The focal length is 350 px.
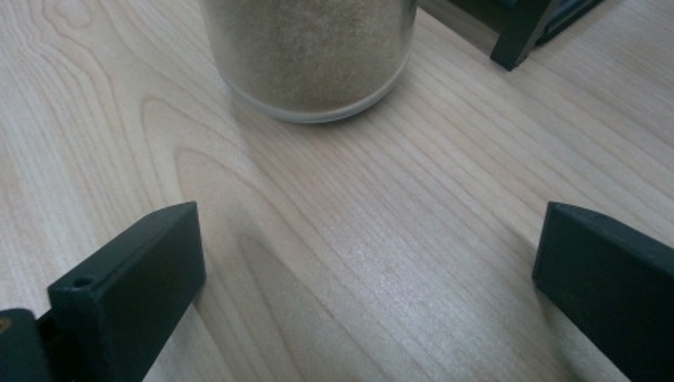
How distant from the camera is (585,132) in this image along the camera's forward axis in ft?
0.46

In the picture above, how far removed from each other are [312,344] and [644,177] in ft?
0.45

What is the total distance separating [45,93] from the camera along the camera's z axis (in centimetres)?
15.5

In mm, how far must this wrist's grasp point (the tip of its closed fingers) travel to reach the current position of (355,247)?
15

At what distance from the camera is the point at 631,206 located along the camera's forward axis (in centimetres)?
12.5

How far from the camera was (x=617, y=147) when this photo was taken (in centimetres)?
13.7

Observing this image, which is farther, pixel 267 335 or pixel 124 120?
pixel 124 120

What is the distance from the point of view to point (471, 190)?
0.423ft

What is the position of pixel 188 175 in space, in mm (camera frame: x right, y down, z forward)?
(-58, -6, 134)

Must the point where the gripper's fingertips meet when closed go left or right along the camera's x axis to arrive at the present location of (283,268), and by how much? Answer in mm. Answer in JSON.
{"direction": "left", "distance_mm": 27}

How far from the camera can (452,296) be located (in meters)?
0.11

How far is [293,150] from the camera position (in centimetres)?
13.9

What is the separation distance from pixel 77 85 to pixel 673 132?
256mm

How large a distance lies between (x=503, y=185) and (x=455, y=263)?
0.122ft

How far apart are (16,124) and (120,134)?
0.05m

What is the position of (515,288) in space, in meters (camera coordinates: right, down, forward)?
(0.059, 0.032, 0.112)

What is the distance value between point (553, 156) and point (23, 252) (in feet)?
0.66

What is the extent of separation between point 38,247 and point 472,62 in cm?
19.0

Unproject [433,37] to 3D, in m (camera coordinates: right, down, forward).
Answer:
(0.047, -0.074, 0.167)

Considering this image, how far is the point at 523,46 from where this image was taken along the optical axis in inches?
5.69

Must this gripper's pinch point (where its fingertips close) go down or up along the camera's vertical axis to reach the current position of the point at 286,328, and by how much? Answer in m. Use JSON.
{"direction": "down", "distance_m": 0.037}

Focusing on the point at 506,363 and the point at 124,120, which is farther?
the point at 124,120

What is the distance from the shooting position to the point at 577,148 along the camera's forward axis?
13.6 centimetres

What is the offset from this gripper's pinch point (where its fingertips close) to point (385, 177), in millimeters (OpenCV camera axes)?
(10, -12, 20)

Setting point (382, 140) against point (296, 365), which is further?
point (382, 140)
